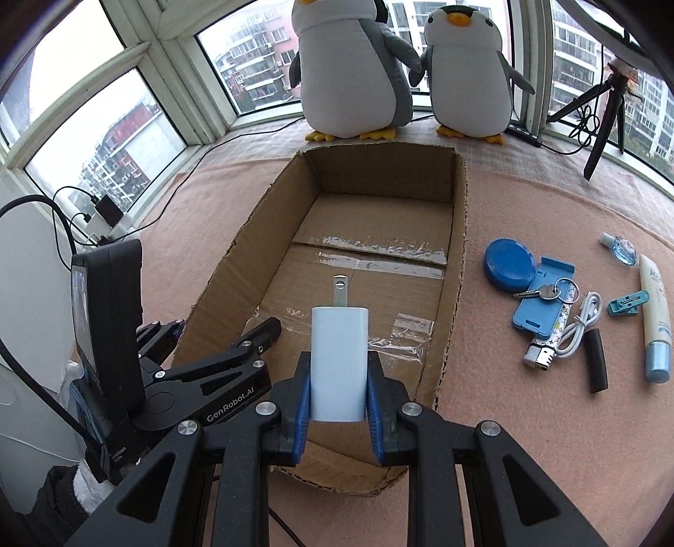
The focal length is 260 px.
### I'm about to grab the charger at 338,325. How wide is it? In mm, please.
23 mm

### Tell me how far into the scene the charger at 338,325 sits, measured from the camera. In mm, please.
105 mm

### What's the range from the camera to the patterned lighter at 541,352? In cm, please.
14.4 cm

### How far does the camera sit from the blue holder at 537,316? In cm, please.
15.8 cm

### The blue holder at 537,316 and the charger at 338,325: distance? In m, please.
0.163 m

